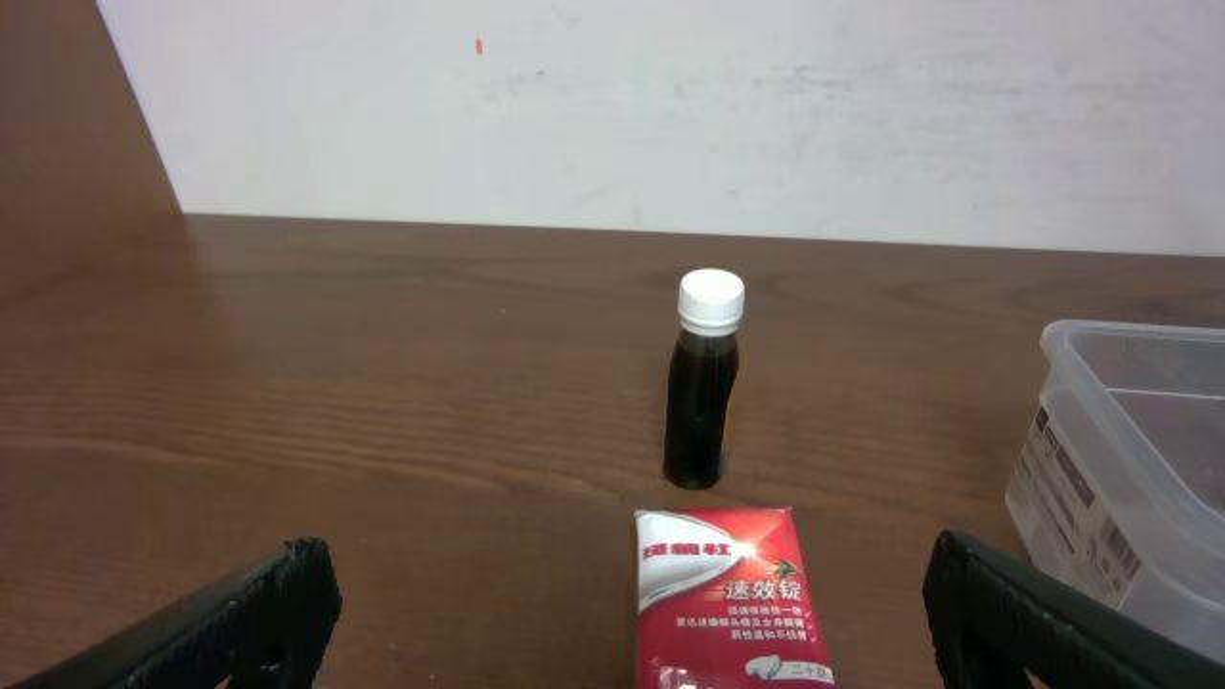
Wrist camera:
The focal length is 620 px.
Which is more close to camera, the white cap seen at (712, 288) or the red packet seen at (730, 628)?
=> The red packet.
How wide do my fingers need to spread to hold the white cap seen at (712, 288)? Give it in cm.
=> Roughly 2.9 cm.
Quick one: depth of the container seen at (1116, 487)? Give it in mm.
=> Roughly 228 mm.
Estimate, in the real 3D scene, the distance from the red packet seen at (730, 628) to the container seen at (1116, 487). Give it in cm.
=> Roughly 15.3 cm.
